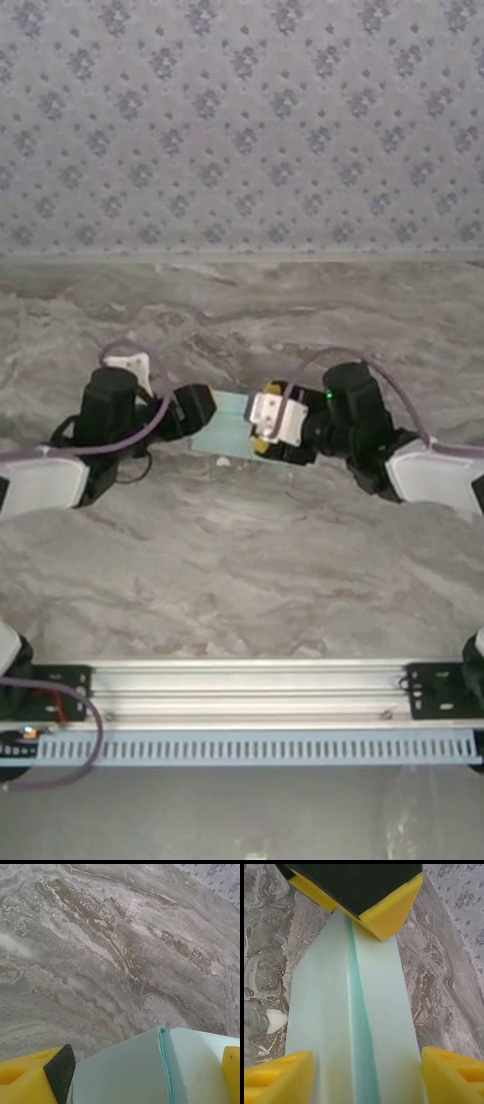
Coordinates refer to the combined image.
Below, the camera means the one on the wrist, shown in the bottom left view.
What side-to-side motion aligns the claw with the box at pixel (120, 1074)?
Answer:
Looks like 14 mm to the left.
